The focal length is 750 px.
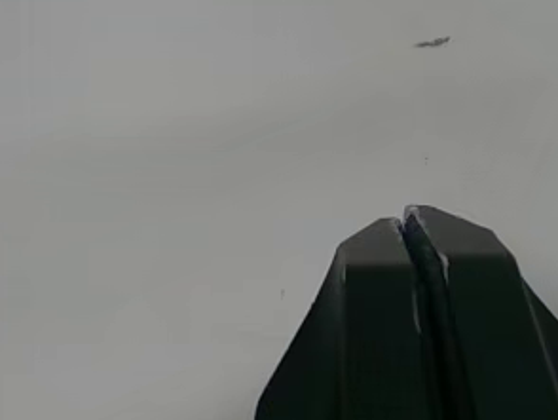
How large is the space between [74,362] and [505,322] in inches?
2.92

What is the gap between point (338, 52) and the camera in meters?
0.127

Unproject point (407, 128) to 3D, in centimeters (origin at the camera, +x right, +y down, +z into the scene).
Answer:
(2.1, -1.3, 12.1)

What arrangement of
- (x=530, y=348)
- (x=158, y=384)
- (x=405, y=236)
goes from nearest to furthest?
(x=530, y=348) < (x=405, y=236) < (x=158, y=384)

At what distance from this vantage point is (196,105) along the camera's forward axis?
128mm

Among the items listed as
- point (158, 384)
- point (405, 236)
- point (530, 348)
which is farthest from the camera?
point (158, 384)

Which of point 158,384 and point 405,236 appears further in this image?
point 158,384

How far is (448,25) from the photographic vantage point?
0.413ft

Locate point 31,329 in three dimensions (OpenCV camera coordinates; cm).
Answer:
(-3.9, 1.9, 12.1)

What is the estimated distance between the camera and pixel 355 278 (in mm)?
72

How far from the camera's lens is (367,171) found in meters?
0.120

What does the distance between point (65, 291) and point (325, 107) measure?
5.2 centimetres

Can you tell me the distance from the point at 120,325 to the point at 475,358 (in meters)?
0.070

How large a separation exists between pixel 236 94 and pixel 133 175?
0.86 inches

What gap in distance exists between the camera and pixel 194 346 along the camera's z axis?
118mm

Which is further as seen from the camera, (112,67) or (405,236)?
(112,67)

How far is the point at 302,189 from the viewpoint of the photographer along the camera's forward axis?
122mm

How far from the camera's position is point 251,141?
12.5cm

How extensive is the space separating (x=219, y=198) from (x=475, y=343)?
2.57 inches

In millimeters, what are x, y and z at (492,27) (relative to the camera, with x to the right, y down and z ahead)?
(37, -31, 125)

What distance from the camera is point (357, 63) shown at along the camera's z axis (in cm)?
12.6

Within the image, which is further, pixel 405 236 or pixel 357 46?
pixel 357 46
